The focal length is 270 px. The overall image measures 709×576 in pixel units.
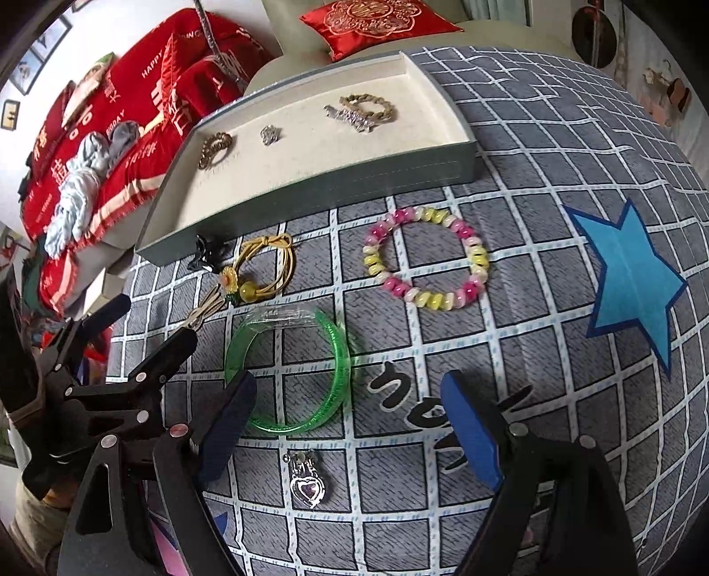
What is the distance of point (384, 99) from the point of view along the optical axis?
206 millimetres

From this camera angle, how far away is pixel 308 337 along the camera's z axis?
154 mm

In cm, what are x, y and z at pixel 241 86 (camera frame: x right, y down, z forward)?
(-32.2, -65.9, 58.9)

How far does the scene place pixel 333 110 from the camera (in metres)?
0.214

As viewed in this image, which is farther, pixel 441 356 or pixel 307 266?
pixel 307 266

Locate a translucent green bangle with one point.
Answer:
(288, 372)

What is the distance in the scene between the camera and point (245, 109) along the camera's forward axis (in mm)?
267

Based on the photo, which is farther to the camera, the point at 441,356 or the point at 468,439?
the point at 441,356

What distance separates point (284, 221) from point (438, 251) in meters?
0.111

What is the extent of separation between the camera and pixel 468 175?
0.152 meters

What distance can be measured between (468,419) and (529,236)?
11.7 cm

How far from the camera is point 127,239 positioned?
101.7 centimetres

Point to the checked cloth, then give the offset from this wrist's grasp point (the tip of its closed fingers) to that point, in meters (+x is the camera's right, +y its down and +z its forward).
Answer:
(532, 177), offset (0.130, -0.125, 0.016)

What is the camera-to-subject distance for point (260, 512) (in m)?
0.122

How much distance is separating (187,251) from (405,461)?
0.230 meters

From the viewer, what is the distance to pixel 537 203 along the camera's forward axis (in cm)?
13.9

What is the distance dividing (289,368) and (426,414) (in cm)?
7.9

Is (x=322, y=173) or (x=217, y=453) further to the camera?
(x=322, y=173)

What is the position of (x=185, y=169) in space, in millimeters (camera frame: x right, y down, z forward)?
(-200, -165, 265)
